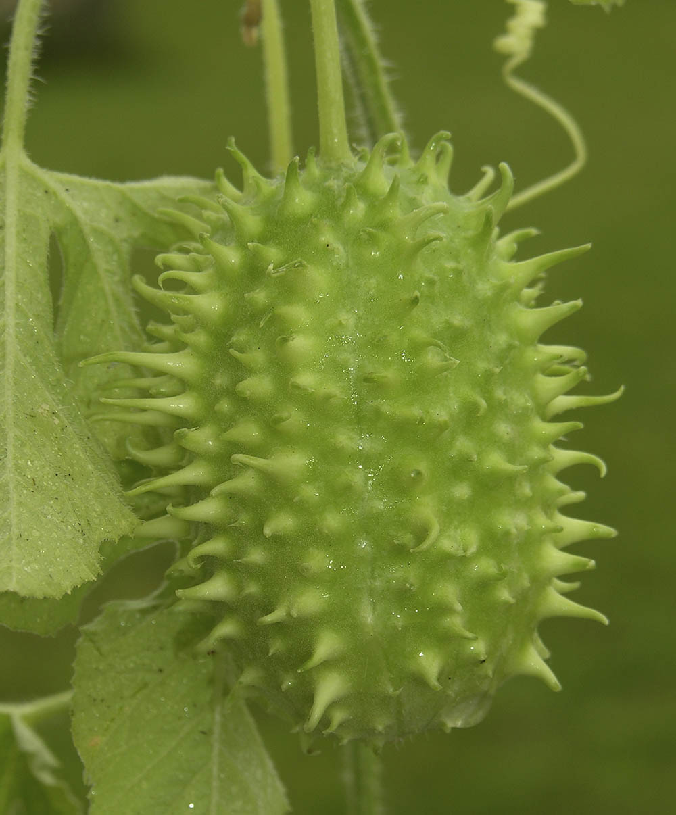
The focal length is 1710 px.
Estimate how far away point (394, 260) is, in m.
0.170
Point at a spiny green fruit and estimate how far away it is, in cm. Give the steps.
Location: (367, 439)
Edge pixels: (309, 154), (412, 732)
Apparent span = √((412 − 309)² + (732 − 154)²) = 587 px
Actual span ≈ 5.8 cm
Distance from the camera = focal length × actual span ÷ apparent span = 1710 × 5.8 ÷ 587 = 16.9 cm
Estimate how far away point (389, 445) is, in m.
0.165
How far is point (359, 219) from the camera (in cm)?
17.2
